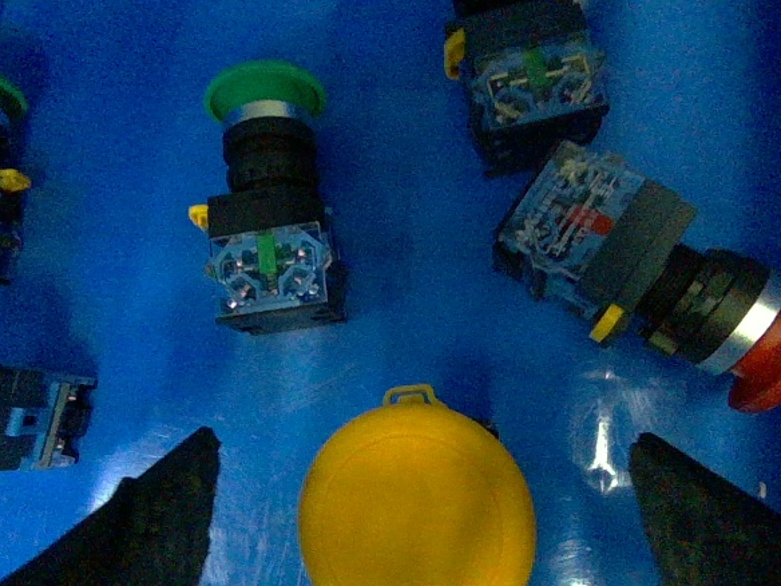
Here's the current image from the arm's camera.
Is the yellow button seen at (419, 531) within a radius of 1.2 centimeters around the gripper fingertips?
No
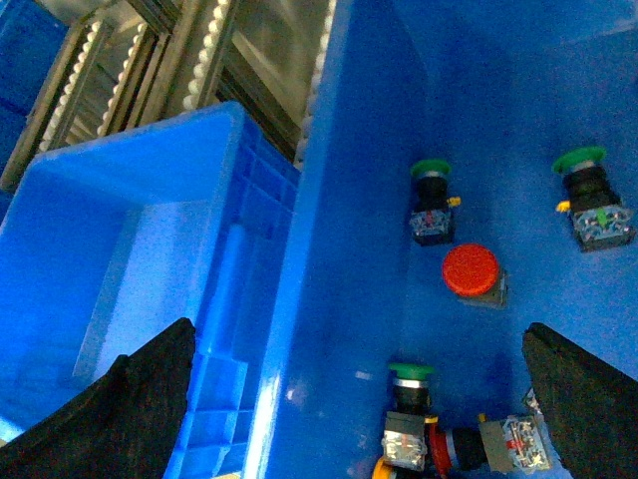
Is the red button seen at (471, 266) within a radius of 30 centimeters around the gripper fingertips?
Yes
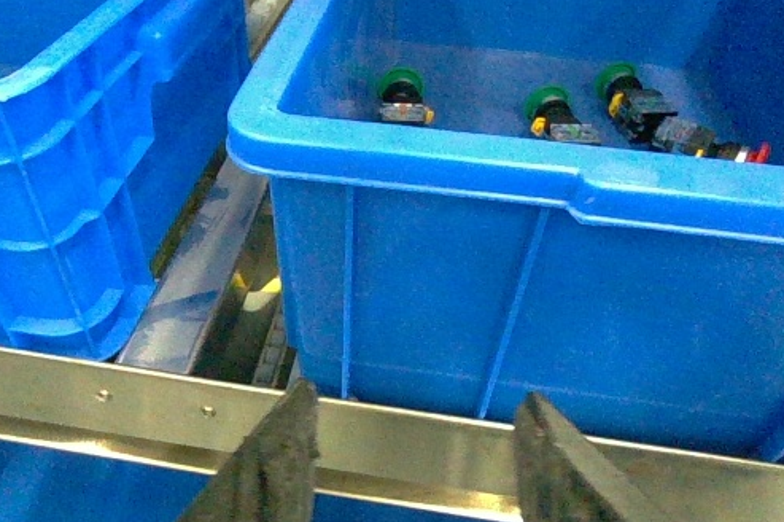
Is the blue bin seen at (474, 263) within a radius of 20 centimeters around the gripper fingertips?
Yes
